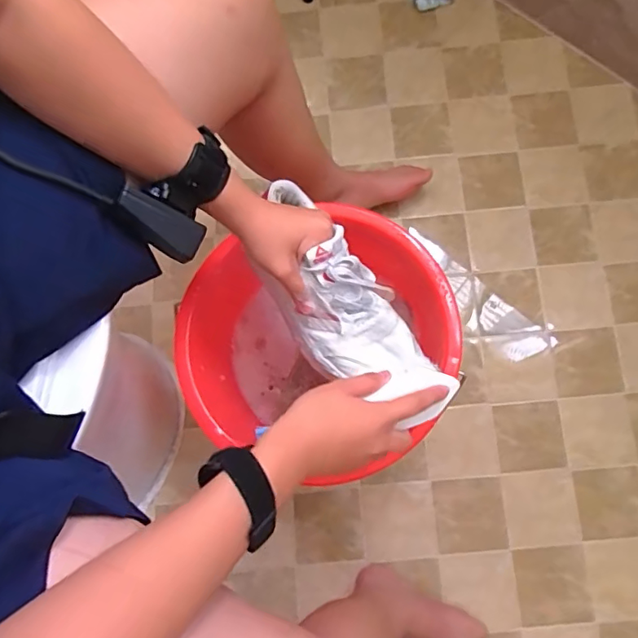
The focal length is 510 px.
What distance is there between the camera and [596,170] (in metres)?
0.86

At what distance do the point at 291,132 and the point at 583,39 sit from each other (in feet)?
2.00

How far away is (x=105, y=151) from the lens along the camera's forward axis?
0.38m

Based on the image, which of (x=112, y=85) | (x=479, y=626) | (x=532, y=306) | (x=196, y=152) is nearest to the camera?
(x=112, y=85)

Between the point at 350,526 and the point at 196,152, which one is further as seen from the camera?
the point at 350,526

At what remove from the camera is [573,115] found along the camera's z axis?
87.0 cm

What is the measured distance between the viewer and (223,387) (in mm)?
640

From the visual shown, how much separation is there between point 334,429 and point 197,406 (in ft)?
0.70

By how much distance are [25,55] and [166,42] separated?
5.78 inches

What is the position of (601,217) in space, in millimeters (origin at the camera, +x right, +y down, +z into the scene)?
(482, -172, 839)

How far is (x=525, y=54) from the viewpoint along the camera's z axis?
898 mm

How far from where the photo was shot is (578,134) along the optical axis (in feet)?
2.83

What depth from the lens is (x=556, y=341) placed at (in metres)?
0.81

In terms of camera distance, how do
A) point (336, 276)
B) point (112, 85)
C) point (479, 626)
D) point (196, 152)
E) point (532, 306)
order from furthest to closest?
1. point (532, 306)
2. point (479, 626)
3. point (336, 276)
4. point (196, 152)
5. point (112, 85)

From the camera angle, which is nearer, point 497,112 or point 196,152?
point 196,152

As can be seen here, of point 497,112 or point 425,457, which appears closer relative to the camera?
point 425,457

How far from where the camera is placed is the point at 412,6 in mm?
928

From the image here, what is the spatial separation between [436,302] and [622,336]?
1.447 feet

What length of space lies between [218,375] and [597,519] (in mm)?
604

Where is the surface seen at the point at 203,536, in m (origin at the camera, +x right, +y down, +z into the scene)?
(-0.067, 0.127, 0.304)

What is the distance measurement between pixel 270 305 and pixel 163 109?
34.6 centimetres

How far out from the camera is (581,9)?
2.714 ft

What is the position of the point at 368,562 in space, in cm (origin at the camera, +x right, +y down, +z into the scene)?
(7.6, 36.6, 76.7)
